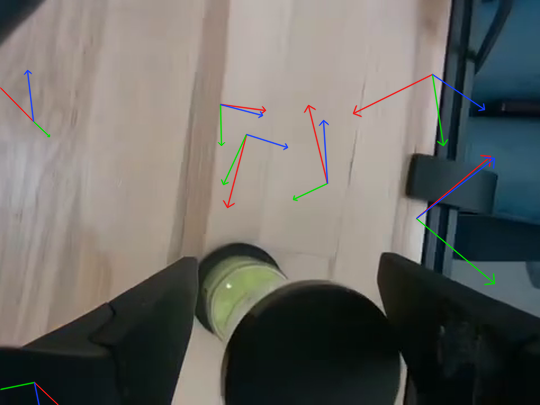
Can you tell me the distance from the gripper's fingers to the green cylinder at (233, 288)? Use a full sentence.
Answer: Measured from the fingertips, the green cylinder at (233, 288) is 1.8 inches away.
